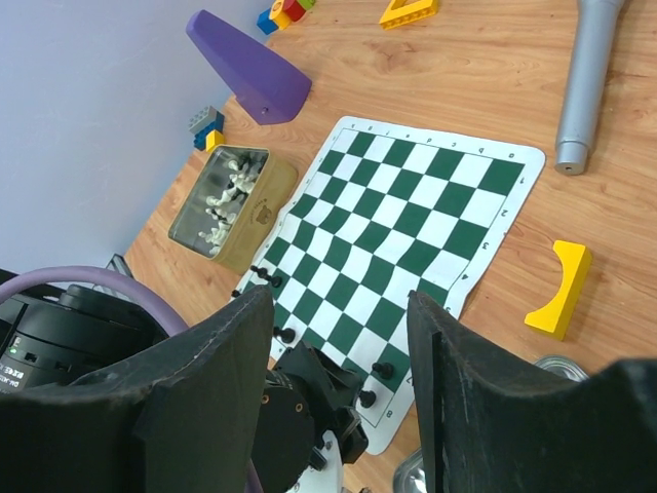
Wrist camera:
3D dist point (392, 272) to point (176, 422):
41.4 centimetres
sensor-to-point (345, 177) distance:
59.6 centimetres
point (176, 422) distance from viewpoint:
7.1 centimetres
